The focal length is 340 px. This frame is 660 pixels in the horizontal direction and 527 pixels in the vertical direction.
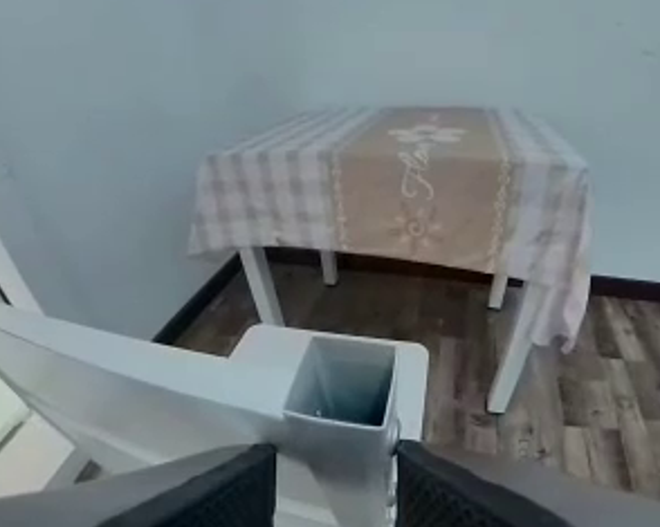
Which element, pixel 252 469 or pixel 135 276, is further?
pixel 135 276

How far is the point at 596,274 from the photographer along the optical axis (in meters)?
1.210

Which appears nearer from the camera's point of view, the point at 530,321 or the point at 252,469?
the point at 252,469

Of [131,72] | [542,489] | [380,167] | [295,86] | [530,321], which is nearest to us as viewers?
[542,489]

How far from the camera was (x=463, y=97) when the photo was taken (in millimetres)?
1061

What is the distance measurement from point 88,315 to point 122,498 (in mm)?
1131

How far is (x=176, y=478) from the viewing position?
3.00 inches

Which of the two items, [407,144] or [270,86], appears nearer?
[407,144]

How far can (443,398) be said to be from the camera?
99.9cm

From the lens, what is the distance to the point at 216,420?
110 mm

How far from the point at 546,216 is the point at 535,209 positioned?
0.025 meters

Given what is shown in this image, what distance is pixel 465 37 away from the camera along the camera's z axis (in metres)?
0.958

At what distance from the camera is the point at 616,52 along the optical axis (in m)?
0.804

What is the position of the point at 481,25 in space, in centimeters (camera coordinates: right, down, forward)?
(48.5, -78.0, 92.2)

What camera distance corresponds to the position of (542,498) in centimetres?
6.1

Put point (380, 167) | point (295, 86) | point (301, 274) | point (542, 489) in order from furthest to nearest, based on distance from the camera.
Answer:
point (301, 274)
point (295, 86)
point (380, 167)
point (542, 489)

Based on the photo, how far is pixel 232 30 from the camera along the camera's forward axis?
1187mm

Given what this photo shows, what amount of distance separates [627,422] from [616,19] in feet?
4.237

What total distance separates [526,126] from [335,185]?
516mm

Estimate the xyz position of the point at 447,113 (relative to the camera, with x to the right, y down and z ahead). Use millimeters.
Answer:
(344, -447, 925)

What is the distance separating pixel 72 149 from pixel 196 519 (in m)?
1.140

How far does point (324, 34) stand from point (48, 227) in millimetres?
1093

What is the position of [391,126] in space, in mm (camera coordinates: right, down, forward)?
(153, -345, 812)
